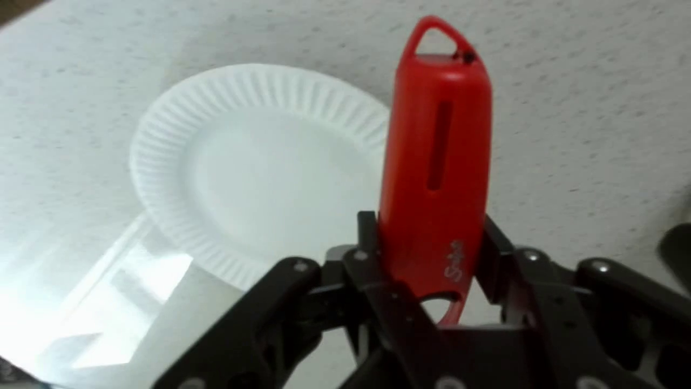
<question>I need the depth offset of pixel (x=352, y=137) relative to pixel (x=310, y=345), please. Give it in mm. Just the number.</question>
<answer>134</answer>
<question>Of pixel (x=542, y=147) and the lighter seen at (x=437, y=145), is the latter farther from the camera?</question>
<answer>No</answer>
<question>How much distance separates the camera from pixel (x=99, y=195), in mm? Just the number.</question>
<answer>332</answer>
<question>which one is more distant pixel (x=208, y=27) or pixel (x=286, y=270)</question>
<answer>pixel (x=208, y=27)</answer>
